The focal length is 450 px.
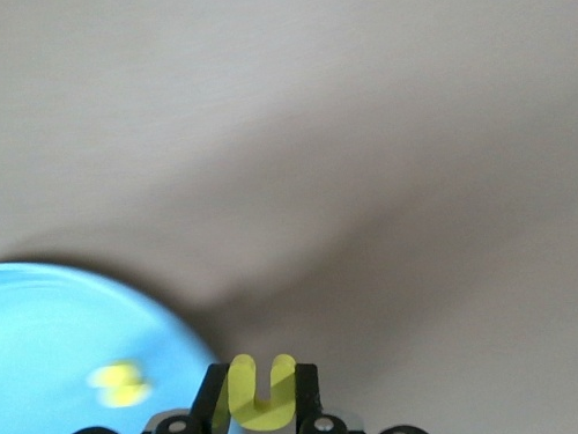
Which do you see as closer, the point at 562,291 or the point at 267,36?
the point at 267,36

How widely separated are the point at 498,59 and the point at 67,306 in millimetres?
250

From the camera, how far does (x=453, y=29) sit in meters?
0.22

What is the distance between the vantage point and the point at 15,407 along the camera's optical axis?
0.24m

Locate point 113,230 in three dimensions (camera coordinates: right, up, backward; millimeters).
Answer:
(-90, -7, -229)

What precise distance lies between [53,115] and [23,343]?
4.72 inches

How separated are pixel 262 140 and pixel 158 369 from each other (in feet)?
0.43

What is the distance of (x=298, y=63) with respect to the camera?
21.7cm

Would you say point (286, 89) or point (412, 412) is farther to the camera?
point (412, 412)

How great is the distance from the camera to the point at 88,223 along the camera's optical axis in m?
0.23

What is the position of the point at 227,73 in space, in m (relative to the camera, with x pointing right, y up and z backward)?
(-0.030, 0.069, -0.216)

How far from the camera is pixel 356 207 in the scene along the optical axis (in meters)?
0.23

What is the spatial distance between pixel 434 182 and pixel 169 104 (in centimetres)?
13.9

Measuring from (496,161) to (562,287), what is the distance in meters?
0.08

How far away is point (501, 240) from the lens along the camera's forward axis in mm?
239

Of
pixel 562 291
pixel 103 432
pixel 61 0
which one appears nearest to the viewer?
pixel 103 432

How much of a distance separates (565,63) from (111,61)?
22.3 centimetres

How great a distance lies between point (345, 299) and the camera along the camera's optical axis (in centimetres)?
24.3

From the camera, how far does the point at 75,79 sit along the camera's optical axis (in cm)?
21.4

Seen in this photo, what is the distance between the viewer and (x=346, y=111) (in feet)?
0.73

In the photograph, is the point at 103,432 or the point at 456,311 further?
the point at 456,311

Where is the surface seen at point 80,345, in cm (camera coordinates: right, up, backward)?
(-11.0, -6.8, -23.4)

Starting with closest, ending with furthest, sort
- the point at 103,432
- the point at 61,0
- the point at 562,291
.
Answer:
the point at 103,432, the point at 61,0, the point at 562,291
